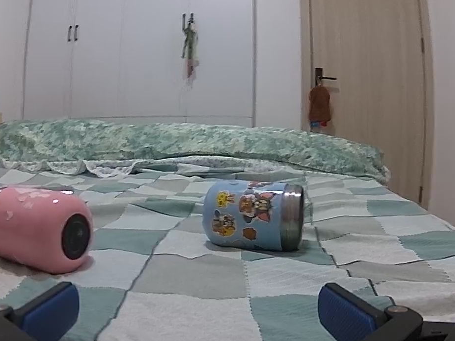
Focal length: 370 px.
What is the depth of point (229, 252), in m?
0.421
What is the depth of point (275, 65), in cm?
220.7
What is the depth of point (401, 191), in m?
2.202
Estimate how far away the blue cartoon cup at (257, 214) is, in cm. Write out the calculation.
Actual size ≈ 11.8 cm
Endpoints: (203, 211), (303, 218)
Apparent size = √((303 - 203)² + (218 - 211)²) = 100 px
Depth = focal length · actual size / apparent size = 370 · 11.8 / 100 = 43.7 cm
